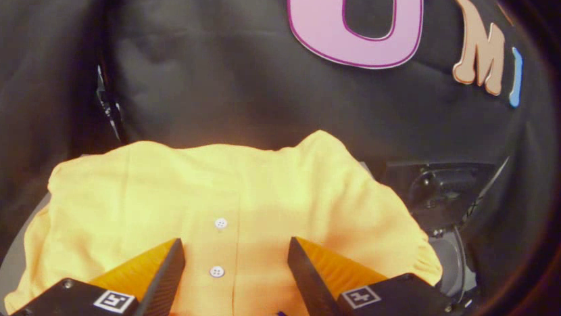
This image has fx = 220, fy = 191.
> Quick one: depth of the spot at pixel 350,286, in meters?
Somewhere near 0.088 m.
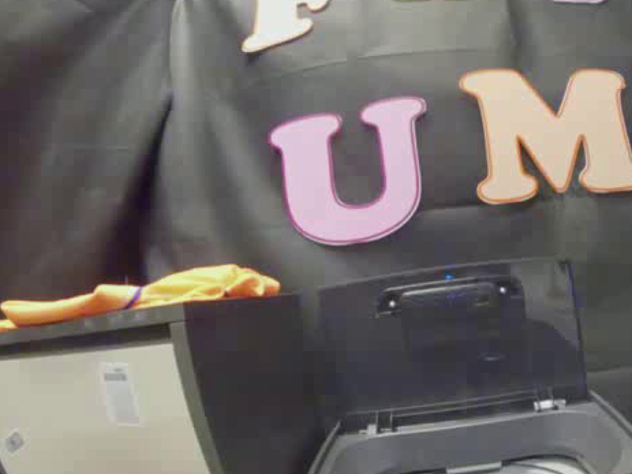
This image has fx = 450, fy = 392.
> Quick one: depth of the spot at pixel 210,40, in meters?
Somewhere near 0.999 m.
